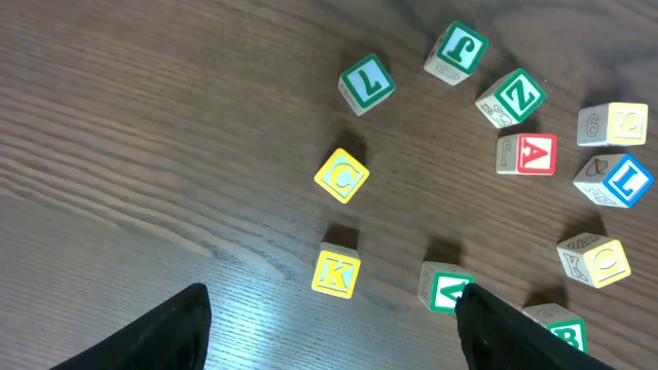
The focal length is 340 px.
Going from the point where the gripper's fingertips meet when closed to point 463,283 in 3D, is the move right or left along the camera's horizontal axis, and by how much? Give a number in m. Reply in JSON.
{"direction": "right", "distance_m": 0.098}

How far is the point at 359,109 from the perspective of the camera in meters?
0.25

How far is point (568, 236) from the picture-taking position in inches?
10.97

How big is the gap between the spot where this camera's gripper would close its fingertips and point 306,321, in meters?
0.19

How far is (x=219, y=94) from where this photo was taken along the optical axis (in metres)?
0.27

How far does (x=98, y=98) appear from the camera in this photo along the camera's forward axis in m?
0.26

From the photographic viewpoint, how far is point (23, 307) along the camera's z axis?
0.865ft

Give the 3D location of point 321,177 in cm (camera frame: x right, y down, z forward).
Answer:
(-0.8, -0.6, 24.0)

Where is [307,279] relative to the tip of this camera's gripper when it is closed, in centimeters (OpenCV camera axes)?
(-1.9, 4.2, 17.6)

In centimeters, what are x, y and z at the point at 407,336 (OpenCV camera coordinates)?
(6.3, 12.5, 27.6)

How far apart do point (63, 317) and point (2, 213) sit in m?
0.10

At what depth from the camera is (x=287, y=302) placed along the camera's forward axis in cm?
27.1

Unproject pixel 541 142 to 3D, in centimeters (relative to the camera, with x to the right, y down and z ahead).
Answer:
(15.4, -3.2, 24.4)

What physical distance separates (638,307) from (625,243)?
0.06m

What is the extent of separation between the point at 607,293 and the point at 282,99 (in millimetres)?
318

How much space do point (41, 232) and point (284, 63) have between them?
236mm

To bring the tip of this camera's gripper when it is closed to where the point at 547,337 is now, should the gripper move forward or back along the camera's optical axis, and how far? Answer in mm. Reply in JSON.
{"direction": "back", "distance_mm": 31}

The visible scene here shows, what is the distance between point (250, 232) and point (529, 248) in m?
0.23

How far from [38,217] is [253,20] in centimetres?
23.2

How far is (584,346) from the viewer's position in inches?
9.86

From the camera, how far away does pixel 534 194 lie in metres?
0.28

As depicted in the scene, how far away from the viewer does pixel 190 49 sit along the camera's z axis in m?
0.26
